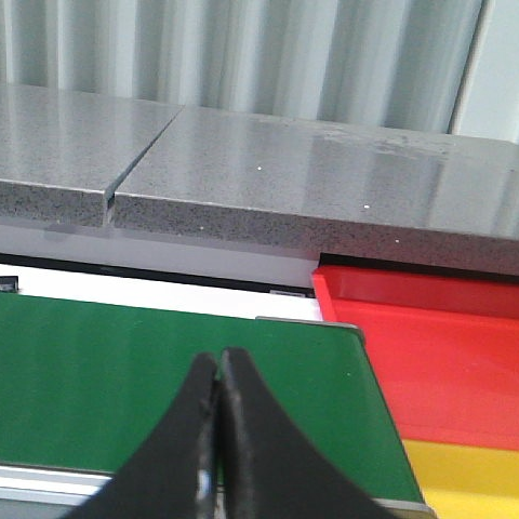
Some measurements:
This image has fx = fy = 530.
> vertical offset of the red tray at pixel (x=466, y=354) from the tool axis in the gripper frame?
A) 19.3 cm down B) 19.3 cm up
A
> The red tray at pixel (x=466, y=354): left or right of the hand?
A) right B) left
A
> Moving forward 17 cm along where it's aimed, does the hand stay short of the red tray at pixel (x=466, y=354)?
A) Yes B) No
A
